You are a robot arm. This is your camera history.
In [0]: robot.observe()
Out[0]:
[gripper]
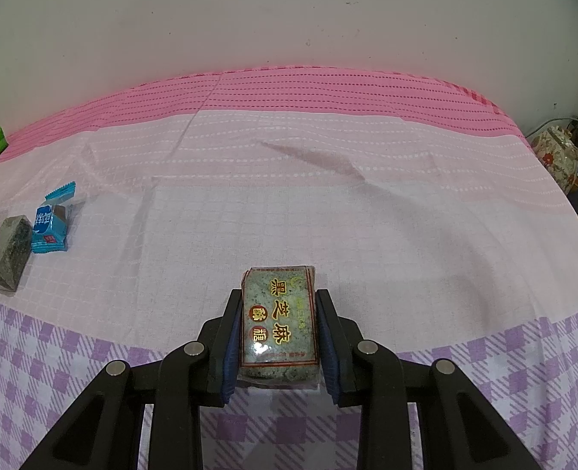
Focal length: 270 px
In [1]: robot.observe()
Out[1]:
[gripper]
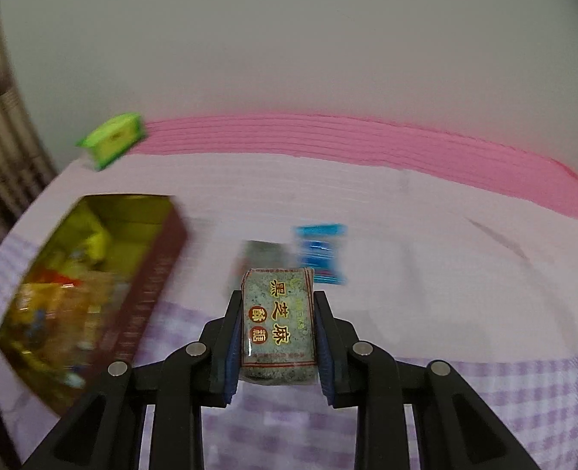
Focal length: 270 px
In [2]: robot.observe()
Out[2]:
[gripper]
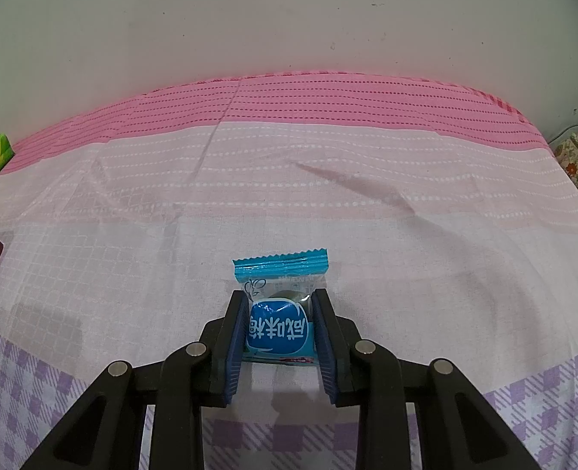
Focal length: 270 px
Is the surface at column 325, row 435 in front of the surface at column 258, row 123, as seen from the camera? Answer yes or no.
Yes
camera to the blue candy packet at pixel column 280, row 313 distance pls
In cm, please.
9.9
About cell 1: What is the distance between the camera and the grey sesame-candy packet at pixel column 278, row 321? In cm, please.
9.8
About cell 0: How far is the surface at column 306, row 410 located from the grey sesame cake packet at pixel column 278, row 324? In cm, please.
4.1
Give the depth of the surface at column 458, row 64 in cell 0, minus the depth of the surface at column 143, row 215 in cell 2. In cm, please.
15.0
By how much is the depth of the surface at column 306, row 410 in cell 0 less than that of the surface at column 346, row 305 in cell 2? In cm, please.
3.0
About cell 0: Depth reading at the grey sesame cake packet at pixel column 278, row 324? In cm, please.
9.8
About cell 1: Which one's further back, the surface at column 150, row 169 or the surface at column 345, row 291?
surface at column 150, row 169
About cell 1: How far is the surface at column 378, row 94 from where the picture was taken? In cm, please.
38.3
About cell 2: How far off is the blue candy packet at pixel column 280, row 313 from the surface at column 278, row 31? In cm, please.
35.3
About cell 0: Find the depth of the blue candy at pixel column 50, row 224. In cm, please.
13.2
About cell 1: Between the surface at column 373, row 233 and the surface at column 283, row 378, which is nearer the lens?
surface at column 283, row 378
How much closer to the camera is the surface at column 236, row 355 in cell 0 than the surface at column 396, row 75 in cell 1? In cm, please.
26.4
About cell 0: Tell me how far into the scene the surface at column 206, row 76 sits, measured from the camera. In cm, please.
32.8
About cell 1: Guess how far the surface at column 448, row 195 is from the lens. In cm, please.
28.3
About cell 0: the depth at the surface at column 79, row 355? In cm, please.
9.7
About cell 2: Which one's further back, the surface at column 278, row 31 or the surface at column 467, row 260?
surface at column 278, row 31
